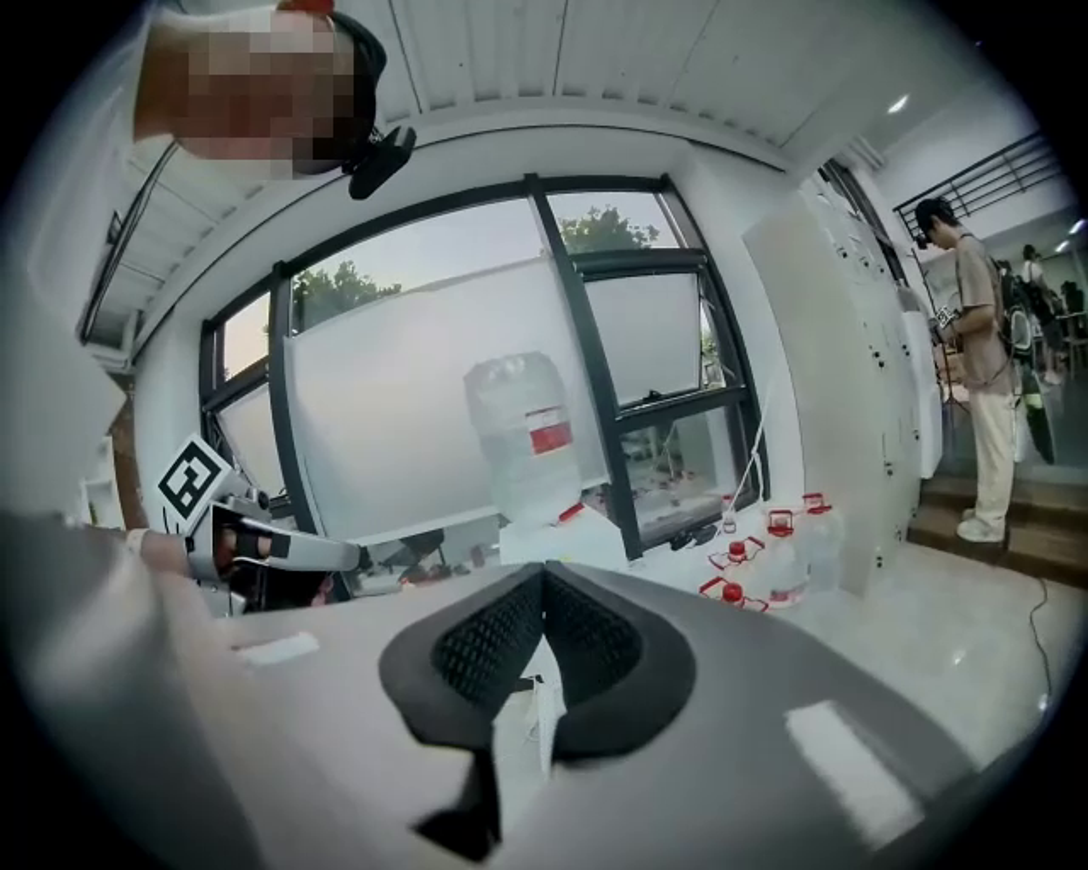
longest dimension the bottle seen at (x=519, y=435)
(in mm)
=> Around 425 mm, longest side.
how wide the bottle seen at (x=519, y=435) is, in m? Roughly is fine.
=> I'd estimate 0.22 m.
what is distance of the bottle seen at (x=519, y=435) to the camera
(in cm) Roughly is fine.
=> 58 cm from the camera.
